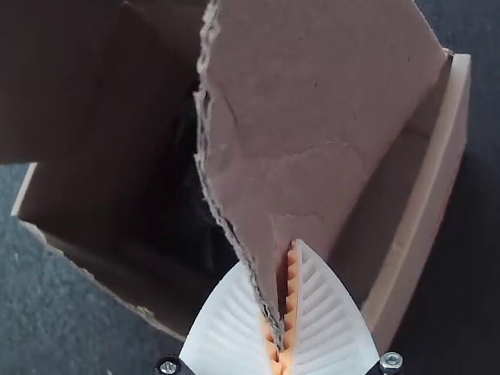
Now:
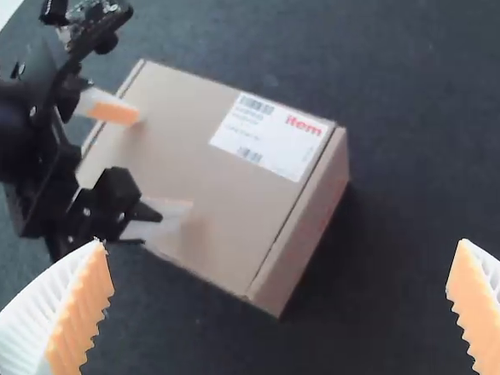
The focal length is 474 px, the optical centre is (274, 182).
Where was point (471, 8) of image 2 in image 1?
out of view
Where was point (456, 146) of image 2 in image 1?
out of view
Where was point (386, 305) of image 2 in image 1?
out of view
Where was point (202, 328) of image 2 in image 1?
out of view
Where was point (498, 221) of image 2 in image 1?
out of view
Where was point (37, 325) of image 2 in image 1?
on the gripper
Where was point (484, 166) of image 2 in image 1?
out of view
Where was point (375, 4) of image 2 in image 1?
out of view
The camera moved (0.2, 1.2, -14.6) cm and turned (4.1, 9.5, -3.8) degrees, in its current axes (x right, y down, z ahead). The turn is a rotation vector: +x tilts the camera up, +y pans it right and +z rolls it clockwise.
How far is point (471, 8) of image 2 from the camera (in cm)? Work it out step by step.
In image 1: out of view, so can't triangulate
Depth ~ 43.6 cm
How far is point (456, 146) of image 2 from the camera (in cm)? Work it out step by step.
In image 1: out of view, so can't triangulate
Depth ~ 37.7 cm
